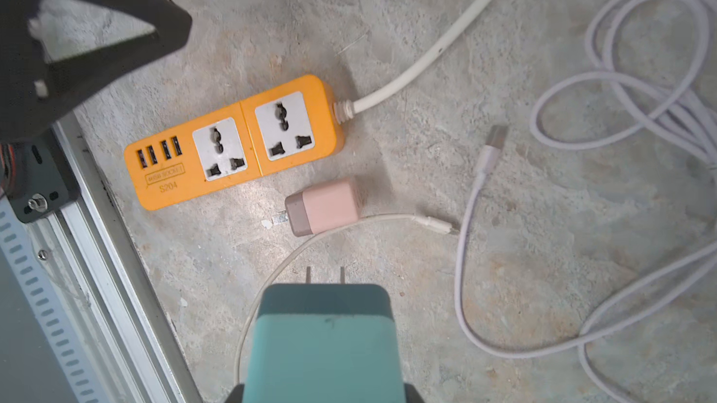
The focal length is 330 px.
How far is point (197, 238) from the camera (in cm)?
28.2
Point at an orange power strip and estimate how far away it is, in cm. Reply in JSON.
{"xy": [274, 131], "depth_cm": 22.0}
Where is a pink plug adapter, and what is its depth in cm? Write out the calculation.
Location: (322, 208)
Endpoints: (288, 217), (358, 197)
Apparent size = sqrt((358 - 288)**2 + (217 - 197)**2) = 73 px
Actual size ~ 5.0 cm
Depth = focal length * actual size / apparent size = 330 * 5.0 / 73 = 22.6 cm
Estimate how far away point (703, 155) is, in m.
0.189
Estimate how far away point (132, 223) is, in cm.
29.4
